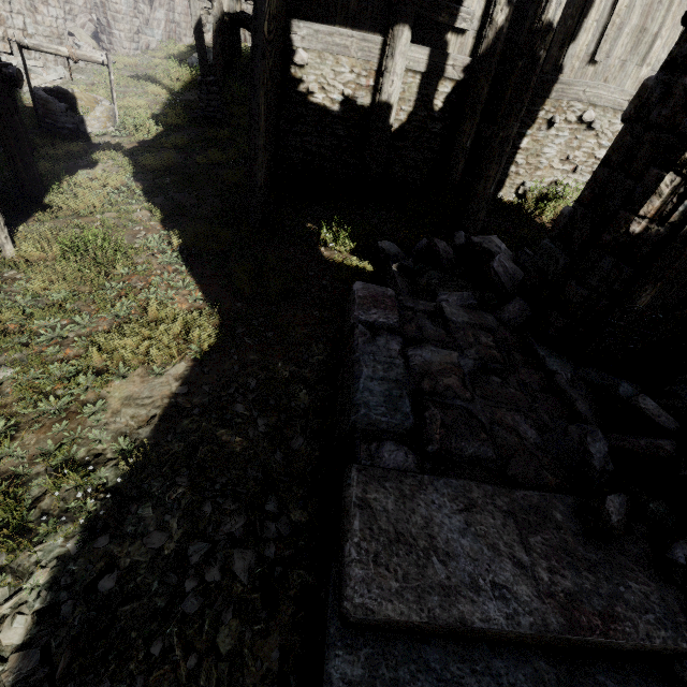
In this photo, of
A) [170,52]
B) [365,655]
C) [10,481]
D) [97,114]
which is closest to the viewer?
[365,655]

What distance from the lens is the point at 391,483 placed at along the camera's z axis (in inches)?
89.7

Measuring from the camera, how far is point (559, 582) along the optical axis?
202cm

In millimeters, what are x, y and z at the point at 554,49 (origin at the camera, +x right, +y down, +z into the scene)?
(4749, -6610, 7734)

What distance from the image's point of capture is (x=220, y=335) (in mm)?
4469

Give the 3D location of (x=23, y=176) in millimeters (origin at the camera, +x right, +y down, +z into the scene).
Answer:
(-6282, -3272, 6734)

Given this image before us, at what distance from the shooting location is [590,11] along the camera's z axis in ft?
24.4

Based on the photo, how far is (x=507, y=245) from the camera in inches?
295

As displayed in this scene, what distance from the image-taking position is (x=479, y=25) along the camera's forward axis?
24.1ft

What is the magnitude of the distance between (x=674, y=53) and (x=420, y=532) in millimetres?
4787

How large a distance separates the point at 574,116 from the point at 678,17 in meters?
2.52

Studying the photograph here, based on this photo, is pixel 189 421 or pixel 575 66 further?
pixel 575 66

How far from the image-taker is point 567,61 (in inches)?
313

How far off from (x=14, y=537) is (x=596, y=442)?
471 centimetres

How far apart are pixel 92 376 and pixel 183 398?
107 centimetres

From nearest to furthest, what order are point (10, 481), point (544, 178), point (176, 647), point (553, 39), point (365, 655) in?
point (365, 655) < point (176, 647) < point (10, 481) < point (553, 39) < point (544, 178)

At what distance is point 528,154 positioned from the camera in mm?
9164

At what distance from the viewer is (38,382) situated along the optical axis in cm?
388

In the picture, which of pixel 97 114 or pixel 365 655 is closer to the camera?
pixel 365 655

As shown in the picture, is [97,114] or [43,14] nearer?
[97,114]

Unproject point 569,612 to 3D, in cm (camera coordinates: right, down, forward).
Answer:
(125, 149, 191)

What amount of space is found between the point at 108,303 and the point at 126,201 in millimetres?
3745

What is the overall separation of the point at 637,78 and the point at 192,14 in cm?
1241
